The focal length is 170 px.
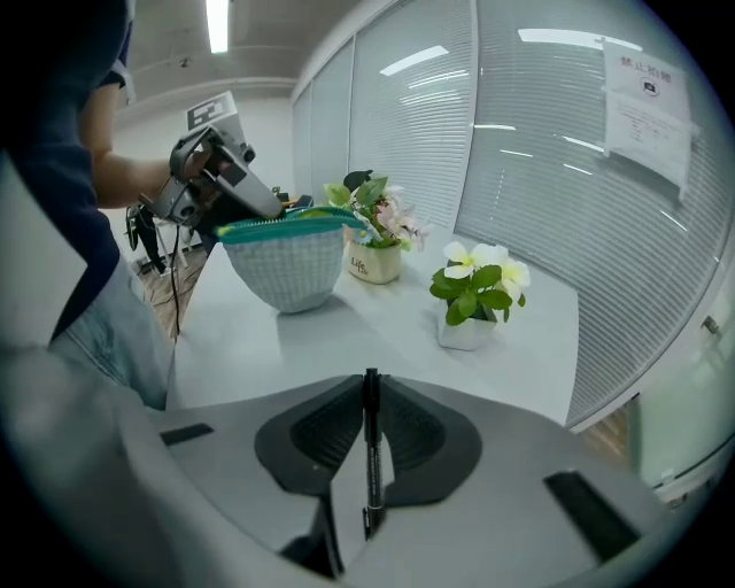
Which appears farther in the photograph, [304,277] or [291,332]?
[291,332]

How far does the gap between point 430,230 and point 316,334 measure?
0.796ft

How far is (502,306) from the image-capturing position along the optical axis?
0.153 metres

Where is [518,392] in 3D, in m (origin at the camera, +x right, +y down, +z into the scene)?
(0.196, 0.134, 0.170)

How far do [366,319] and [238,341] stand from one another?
20.7 centimetres

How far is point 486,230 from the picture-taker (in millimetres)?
665

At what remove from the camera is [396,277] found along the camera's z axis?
0.400 meters

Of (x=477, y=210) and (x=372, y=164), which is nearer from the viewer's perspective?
(x=477, y=210)

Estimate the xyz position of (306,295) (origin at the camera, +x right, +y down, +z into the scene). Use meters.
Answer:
(-0.093, 0.006, 0.240)

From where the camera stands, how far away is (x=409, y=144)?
799mm

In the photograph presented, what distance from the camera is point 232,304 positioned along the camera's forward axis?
285 millimetres

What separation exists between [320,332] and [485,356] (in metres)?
0.250

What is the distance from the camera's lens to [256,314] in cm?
27.3

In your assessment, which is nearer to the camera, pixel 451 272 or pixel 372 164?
pixel 451 272

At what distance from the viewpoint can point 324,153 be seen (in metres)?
1.589

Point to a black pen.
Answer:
[372,459]

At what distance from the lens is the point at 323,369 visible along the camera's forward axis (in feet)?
0.673

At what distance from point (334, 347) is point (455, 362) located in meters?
0.170
